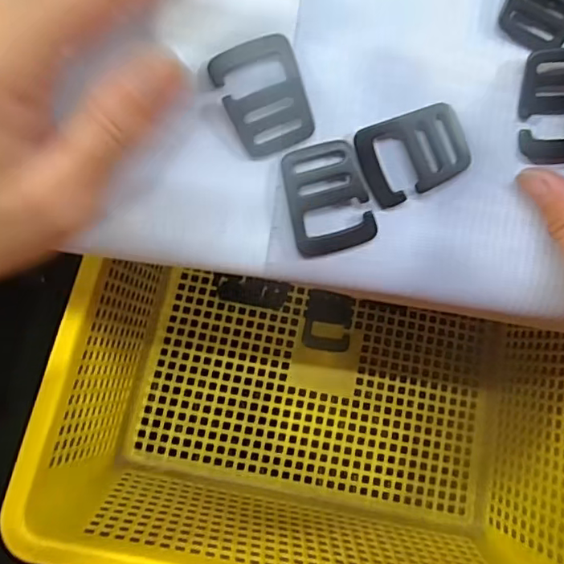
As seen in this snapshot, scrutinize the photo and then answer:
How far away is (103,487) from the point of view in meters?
0.341

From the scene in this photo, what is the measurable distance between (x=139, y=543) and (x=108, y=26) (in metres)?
0.250

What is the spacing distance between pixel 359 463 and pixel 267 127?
26.4cm

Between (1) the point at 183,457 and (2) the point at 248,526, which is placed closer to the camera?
(2) the point at 248,526

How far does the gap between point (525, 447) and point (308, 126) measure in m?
0.267

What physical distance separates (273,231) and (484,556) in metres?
0.268

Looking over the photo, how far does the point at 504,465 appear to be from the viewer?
37.1 centimetres

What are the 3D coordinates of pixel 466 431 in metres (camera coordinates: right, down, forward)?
(0.133, 0.104, 0.394)

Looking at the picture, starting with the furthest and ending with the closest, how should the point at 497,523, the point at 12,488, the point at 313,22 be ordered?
the point at 497,523 → the point at 12,488 → the point at 313,22

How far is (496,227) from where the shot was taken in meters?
0.216

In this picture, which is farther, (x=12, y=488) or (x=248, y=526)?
(x=248, y=526)

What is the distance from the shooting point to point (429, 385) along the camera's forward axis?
0.395m

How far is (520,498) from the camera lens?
1.153 ft

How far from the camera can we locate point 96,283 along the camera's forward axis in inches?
11.65

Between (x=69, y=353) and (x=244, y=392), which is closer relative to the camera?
(x=69, y=353)

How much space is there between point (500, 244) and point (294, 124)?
98mm

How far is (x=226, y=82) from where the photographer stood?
0.202m

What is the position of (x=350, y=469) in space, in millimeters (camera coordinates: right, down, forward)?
(48, 125, 386)

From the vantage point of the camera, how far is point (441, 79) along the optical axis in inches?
8.01

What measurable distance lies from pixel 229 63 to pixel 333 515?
292 mm

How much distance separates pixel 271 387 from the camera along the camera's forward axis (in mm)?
389

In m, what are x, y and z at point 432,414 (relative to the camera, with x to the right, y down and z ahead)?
(0.108, 0.092, 0.393)

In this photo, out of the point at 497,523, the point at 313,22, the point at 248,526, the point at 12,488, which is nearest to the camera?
the point at 313,22
